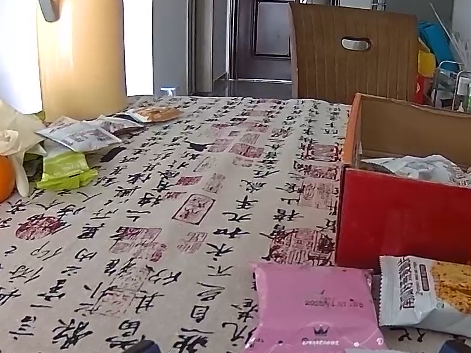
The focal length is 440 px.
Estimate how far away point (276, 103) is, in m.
0.666
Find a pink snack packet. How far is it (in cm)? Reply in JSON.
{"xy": [313, 311], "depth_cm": 21.2}
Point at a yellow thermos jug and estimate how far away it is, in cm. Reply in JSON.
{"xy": [81, 28], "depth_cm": 48.9}
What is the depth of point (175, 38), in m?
2.829
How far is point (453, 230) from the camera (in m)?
0.250
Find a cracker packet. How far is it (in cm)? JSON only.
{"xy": [436, 295], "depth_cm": 22.2}
